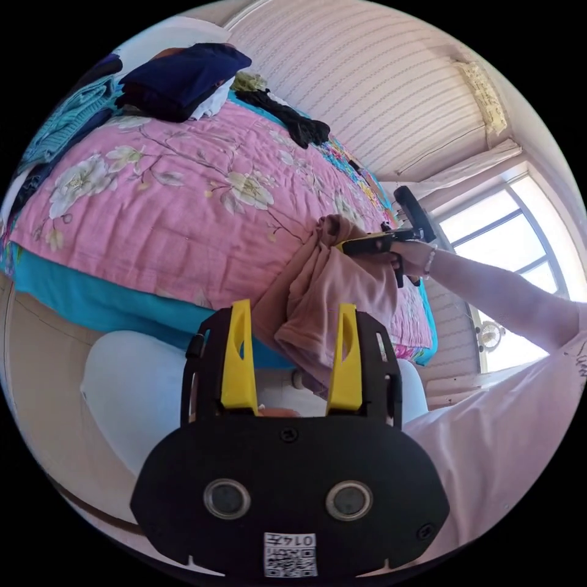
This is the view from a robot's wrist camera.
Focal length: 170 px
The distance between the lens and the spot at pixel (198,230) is 8.3 in.
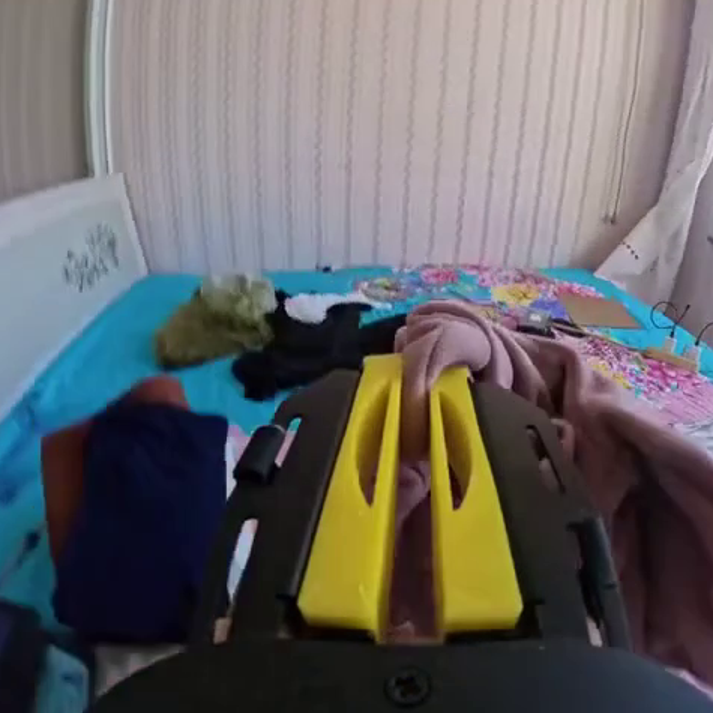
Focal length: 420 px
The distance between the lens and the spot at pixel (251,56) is 64.4 in.
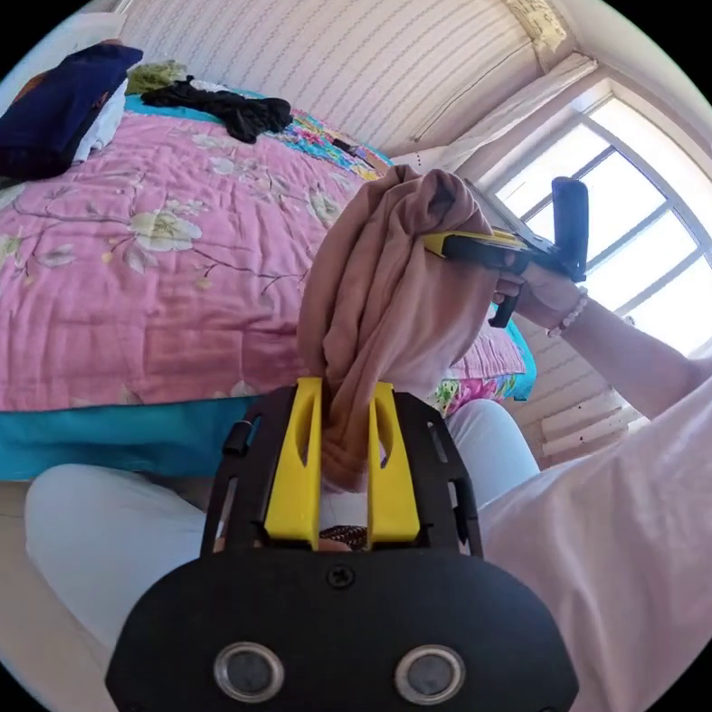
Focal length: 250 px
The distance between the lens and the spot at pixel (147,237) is 9.9 in.
